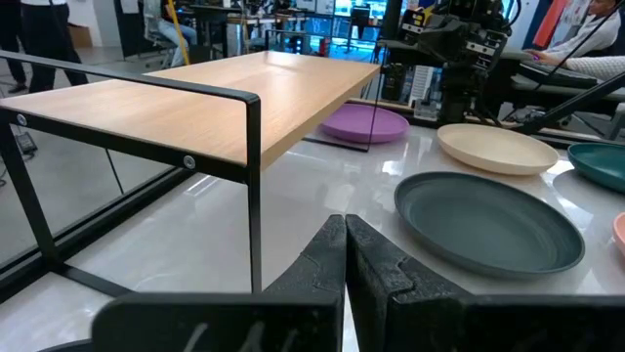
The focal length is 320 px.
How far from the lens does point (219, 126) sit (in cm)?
19.7

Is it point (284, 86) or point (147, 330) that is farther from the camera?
point (284, 86)

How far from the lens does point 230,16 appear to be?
11.814 ft

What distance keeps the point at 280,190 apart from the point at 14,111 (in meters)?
0.277

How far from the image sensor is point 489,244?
349mm

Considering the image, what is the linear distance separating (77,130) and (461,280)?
334 millimetres

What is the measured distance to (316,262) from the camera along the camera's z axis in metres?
0.071

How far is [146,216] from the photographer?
0.361 meters

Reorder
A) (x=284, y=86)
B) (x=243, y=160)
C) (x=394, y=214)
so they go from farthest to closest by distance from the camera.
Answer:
(x=394, y=214) → (x=284, y=86) → (x=243, y=160)

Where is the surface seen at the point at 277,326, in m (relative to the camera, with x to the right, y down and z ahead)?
(-0.004, 0.017, 0.035)

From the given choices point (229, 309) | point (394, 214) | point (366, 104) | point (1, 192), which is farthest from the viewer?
point (1, 192)

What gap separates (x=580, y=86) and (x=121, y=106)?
1.147m

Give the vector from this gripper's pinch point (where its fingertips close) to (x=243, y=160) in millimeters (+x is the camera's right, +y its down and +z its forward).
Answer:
(-45, -28, 47)

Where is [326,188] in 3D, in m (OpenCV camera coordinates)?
(0.016, 0.014, 0.444)

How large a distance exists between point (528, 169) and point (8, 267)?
2.107 ft

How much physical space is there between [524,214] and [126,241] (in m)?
0.465

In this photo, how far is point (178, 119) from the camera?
20.4cm

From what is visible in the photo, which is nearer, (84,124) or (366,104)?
(84,124)

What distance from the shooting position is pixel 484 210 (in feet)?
1.341

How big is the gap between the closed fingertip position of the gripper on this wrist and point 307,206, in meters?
0.292

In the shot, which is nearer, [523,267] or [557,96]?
[523,267]

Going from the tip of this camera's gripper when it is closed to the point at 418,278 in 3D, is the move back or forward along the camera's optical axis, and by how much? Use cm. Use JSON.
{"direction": "back", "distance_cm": 4.6}

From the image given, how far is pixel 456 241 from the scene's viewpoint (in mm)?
352

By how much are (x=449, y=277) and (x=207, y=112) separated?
0.868 feet

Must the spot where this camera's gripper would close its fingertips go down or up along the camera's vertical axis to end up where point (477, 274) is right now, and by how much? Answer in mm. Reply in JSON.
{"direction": "down", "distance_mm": 76}

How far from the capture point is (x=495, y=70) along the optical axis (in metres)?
0.937

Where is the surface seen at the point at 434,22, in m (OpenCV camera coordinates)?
(0.197, -0.258, 0.518)
